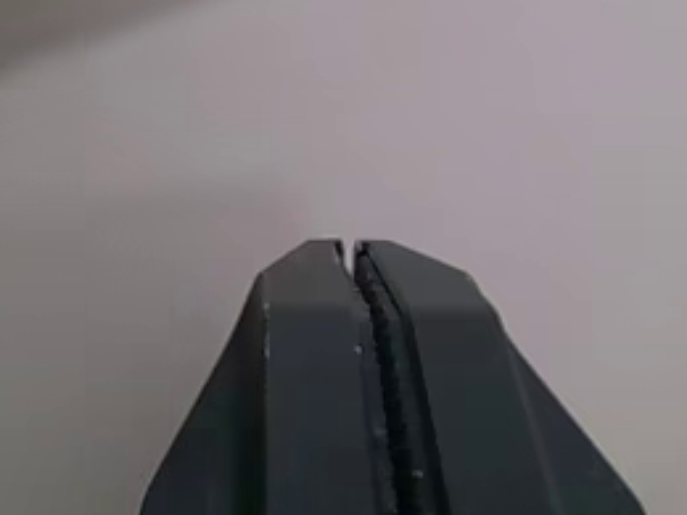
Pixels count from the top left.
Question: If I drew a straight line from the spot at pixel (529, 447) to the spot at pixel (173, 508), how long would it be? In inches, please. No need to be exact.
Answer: 1

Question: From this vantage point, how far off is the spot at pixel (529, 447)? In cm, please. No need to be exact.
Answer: 7

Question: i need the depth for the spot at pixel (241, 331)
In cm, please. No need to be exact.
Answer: 8

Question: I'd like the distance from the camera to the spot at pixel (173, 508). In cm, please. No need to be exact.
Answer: 6

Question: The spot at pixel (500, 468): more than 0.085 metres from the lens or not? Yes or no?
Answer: no

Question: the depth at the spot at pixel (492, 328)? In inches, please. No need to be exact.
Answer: 3

